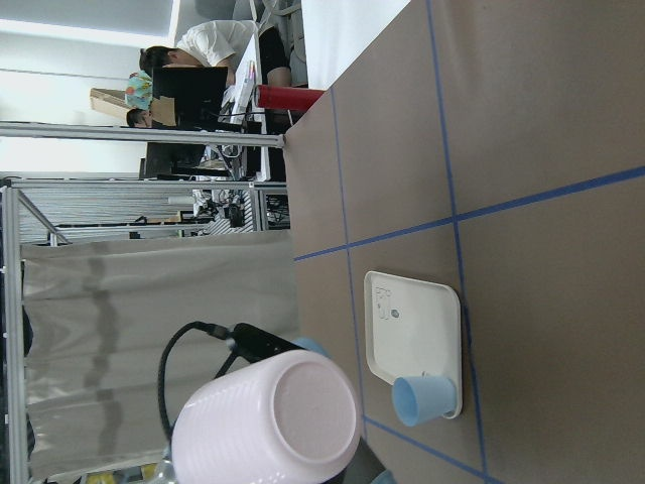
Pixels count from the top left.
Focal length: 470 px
How wide does the blue cup at (x=421, y=398) measure? -> 0.069m.
What distance is the blue cup at (x=421, y=398) from the camera at? -> 0.722m.
What is the longest dimension of the blue cup at (x=421, y=398)? -> 0.100m.
